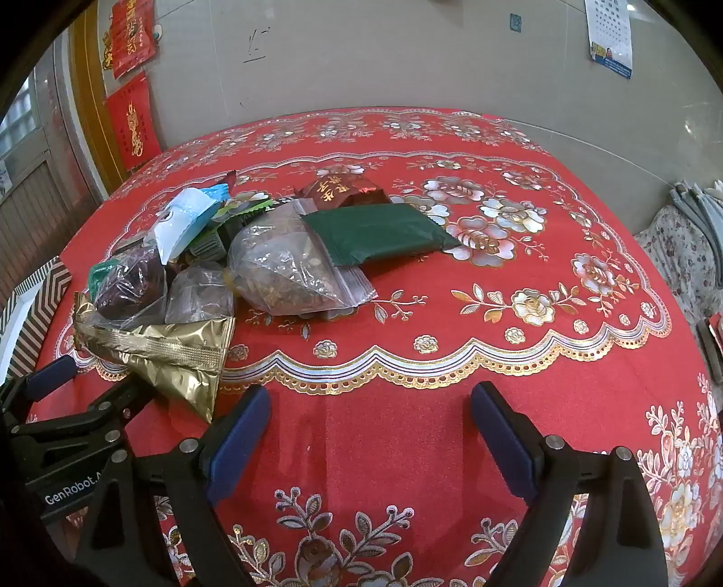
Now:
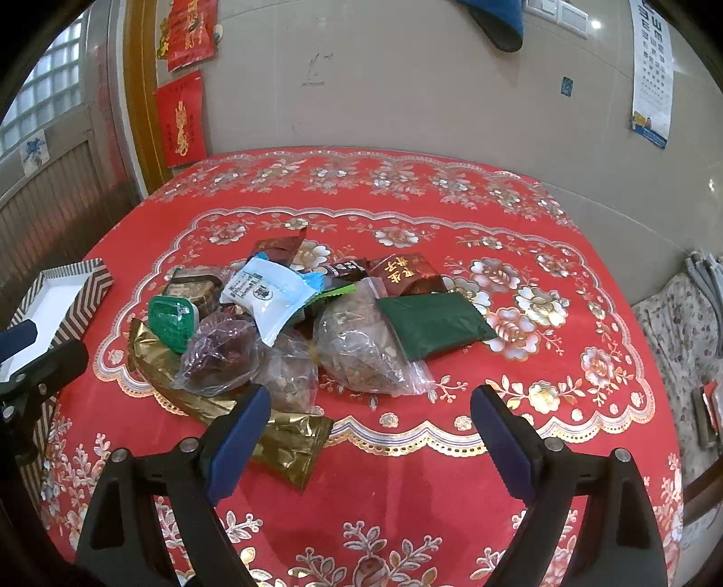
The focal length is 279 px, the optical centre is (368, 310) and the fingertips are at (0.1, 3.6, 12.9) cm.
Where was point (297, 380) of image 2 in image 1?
[207, 306]
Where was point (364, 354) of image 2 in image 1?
[277, 264]
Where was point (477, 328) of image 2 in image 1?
[432, 234]
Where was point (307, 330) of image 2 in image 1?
[226, 259]
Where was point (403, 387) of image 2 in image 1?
[330, 298]
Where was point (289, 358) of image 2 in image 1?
[200, 287]
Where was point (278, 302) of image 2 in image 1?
[177, 220]
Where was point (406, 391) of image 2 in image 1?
[338, 305]
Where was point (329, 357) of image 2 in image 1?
[243, 279]
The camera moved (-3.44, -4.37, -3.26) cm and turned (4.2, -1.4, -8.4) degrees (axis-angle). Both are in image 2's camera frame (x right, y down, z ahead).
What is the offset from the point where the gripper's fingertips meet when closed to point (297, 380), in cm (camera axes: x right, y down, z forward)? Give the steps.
Same point in image 1: (207, 306)
Lens distortion: too large to triangulate
Depth by eye ≈ 15.5 cm
Right of the camera ≈ -4.1 cm
Down from the camera ≈ 4.1 cm
Offset = (right, down, depth) - fingertips = (-4.1, 4.1, 15.5) - (0.1, 3.6, 12.9) = (-4.2, 0.5, 2.6) cm
If I closed now, would that point be between the fingertips? no
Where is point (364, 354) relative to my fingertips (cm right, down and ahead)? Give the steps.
Same point in image 1: (277, 264)
Lens distortion: small
With the camera's turn undone = (277, 264) rotated by (-4.2, 1.4, 8.4) degrees = (291, 273)
Disparity in y = 273 - 354 = -81 px
Pixels from centre = 273 - 310 = -37 px
Depth = (focal length × move down - pixels from centre × move ahead) / disparity = (279 × (-4.37) - (-37) × (-3.26)) / (-81) = (-1219.23 - 120.62) / (-81) = -1339.85 / (-81) = 16.5 cm
Right of the camera = (x - centre x) × depth / focal length = (364 - 368) × 16.5 / 279 = -0.2 cm
Down from the camera = (y - centre y) × depth / focal length = (354 - 310) × 16.5 / 279 = 2.6 cm
Offset = (right, down, depth) - fingertips = (-0.2, 2.6, 16.5) - (0.1, 3.6, 12.9) = (-0.3, -1.0, 3.6) cm
If I closed now, would that point be between the fingertips? no
